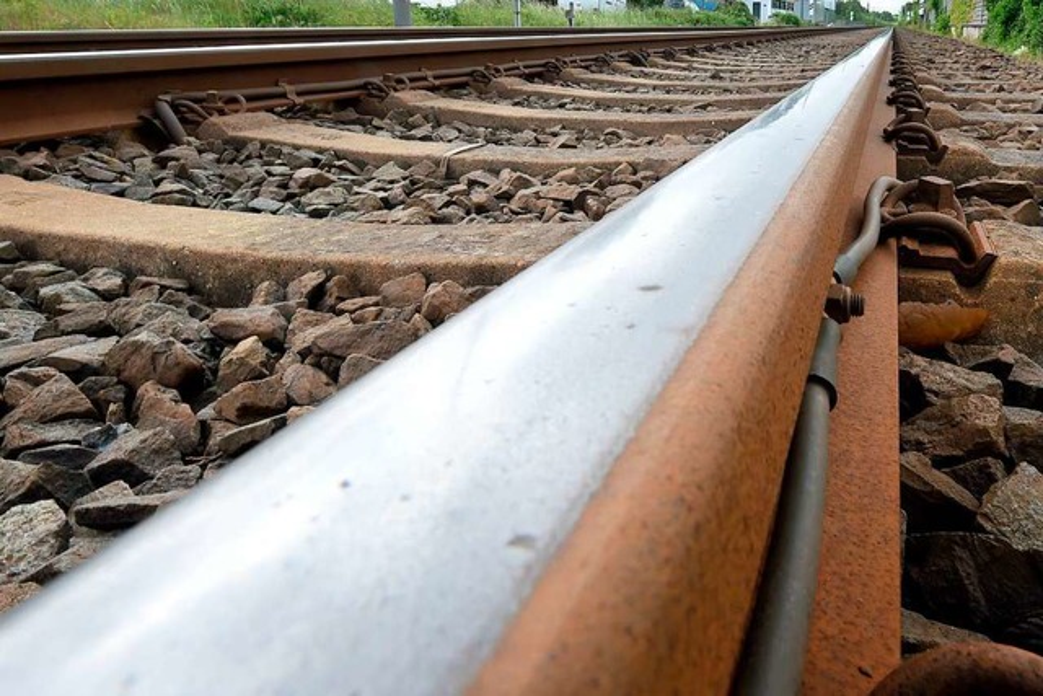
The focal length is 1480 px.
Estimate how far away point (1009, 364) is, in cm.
145.5
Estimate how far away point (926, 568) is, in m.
1.191
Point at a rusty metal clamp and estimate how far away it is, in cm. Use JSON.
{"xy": [936, 230], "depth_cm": 154.6}
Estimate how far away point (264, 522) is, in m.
0.773
